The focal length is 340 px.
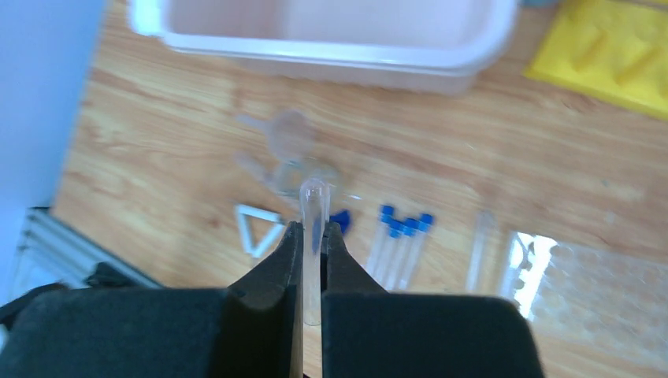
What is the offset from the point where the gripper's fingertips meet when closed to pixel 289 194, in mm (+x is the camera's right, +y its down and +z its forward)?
(-43, -10, 255)

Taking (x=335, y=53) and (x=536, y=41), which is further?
(x=536, y=41)

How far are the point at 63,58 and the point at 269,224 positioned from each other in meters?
0.478

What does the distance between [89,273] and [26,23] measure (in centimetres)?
39.8

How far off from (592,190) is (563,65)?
112 millimetres

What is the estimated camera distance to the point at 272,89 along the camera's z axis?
42.3 cm

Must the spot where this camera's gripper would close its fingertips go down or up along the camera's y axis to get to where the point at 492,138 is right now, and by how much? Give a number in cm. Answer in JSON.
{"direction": "up", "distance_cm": 6.6}

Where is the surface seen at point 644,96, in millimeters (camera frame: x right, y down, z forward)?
(253, -73, 270)

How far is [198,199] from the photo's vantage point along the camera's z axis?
18.10 inches

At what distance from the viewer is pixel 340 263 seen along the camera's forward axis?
3.74 inches

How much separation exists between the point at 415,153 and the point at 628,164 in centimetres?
17.8

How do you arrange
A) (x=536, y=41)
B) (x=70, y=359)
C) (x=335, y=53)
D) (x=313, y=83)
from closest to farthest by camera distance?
(x=70, y=359), (x=335, y=53), (x=536, y=41), (x=313, y=83)

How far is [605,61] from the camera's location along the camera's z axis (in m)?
0.281

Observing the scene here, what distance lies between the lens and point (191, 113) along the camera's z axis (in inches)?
18.65

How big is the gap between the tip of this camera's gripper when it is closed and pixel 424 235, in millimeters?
219

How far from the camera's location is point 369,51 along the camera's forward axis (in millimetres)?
224

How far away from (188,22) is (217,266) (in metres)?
0.288

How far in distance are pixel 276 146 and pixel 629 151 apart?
1.137ft

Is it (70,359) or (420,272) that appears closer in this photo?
(70,359)

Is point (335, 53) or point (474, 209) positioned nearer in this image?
point (335, 53)

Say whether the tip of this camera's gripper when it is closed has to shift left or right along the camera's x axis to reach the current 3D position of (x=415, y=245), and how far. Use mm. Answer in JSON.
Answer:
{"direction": "right", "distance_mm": 92}

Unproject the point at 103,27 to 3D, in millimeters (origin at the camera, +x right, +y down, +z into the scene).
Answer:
(-380, -267, 560)

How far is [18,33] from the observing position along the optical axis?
0.510 meters

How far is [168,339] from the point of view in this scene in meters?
0.030

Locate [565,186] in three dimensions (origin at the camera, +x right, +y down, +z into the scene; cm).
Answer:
(20.9, -0.1, 29.9)

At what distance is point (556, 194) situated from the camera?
30.1 cm

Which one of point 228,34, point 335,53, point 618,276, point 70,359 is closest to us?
point 70,359
